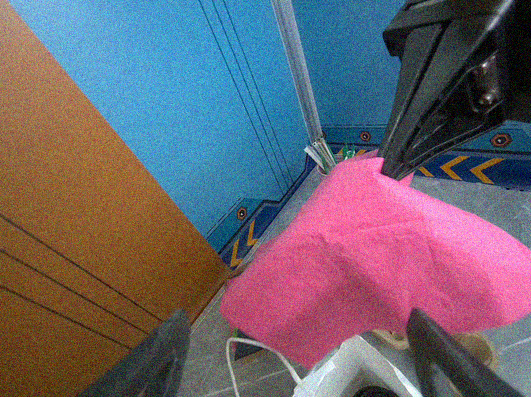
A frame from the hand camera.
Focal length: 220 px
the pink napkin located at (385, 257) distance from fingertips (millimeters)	57
